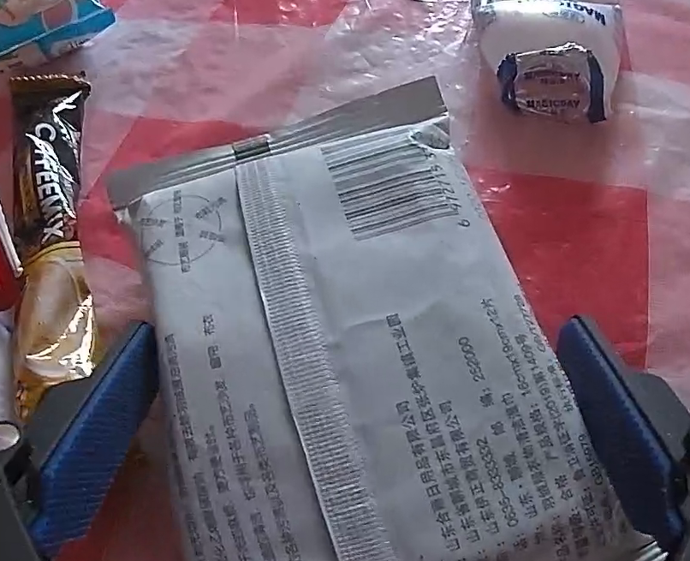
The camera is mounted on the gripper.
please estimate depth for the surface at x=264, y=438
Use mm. approximately 97mm
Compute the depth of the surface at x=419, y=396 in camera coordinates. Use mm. approximately 97mm
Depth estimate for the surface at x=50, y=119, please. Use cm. approximately 15.9cm
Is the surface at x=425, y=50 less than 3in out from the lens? no
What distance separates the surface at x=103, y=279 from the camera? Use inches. approximately 5.6in
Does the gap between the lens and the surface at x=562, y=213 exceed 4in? yes
